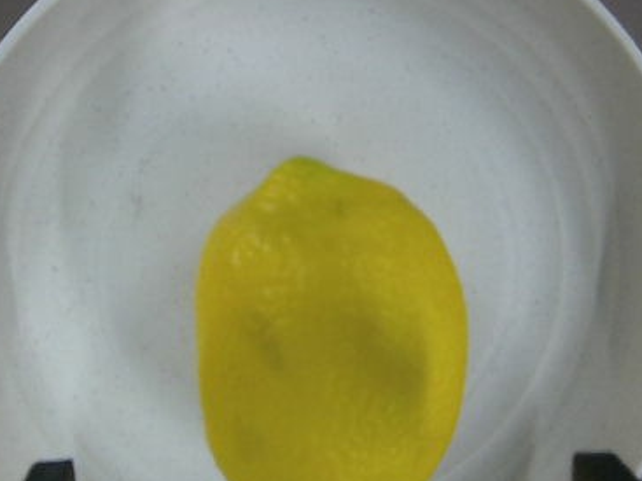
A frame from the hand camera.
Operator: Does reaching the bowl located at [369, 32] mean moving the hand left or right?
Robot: Right.
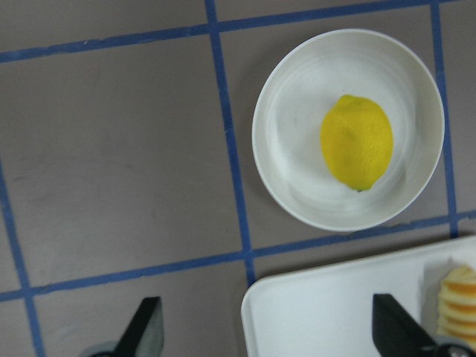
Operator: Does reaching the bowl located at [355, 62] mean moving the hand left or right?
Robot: Right.
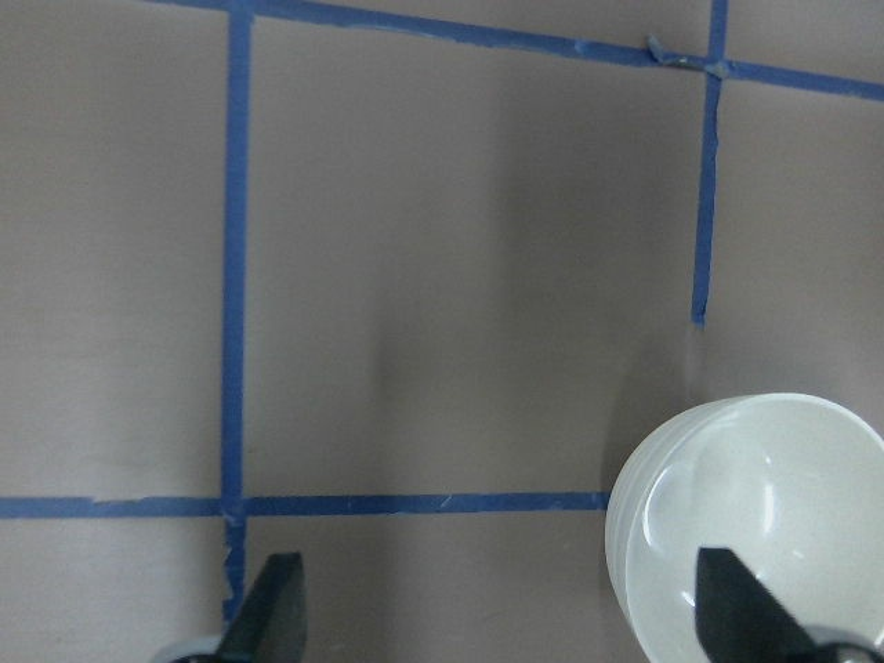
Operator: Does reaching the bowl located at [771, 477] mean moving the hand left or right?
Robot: Right.
